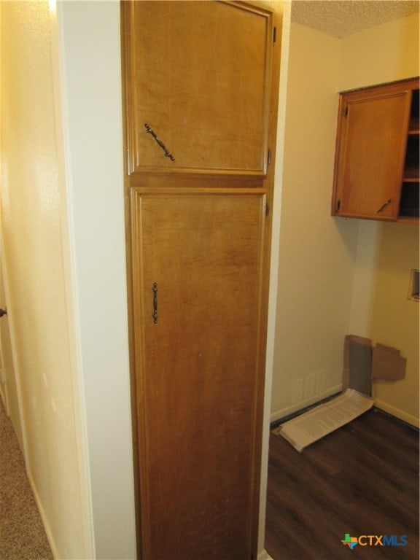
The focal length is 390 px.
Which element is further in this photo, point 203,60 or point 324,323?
point 324,323

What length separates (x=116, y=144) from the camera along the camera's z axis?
0.92 meters

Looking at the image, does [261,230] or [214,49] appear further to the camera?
[261,230]

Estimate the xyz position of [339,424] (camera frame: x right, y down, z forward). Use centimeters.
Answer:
(90, 101, 271)

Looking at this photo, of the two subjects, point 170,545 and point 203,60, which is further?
point 170,545

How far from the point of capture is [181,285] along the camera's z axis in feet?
3.67

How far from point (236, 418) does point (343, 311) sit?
196 cm

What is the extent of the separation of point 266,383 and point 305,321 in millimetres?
1445

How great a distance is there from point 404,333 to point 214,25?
2.45 m

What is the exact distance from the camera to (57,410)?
1292 mm

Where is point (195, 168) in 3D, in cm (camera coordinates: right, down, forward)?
(-4, -31, 106)

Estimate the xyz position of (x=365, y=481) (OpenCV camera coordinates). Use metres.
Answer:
(0.90, 1.16, 2.23)

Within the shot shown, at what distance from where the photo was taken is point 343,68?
2531 mm

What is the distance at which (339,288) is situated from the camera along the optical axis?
2.95 metres

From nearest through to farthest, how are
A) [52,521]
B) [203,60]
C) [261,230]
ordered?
[203,60], [261,230], [52,521]

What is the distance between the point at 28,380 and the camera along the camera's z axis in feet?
5.95

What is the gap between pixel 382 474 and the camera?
2281mm

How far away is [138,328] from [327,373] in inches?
93.0

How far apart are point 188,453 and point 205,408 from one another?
0.15 meters

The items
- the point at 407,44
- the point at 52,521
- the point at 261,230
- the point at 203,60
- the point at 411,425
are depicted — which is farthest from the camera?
the point at 411,425

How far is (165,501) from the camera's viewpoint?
1238mm

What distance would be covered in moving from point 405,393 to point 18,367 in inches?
100.0

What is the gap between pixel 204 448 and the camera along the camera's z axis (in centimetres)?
129
